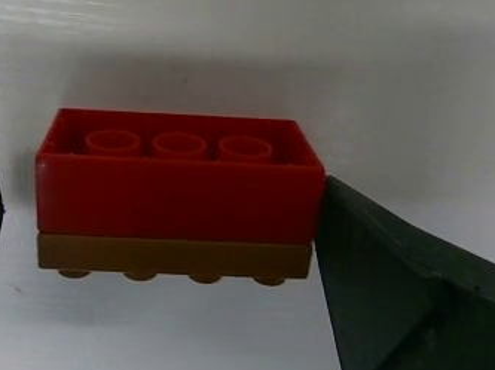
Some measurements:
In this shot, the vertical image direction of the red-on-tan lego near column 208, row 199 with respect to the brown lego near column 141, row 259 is up.
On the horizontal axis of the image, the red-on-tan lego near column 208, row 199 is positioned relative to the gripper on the right.
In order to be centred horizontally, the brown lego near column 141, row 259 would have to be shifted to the right.
